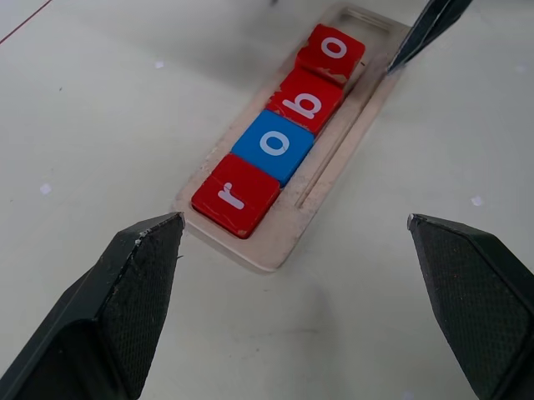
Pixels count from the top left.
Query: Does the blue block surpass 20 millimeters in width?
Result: Yep
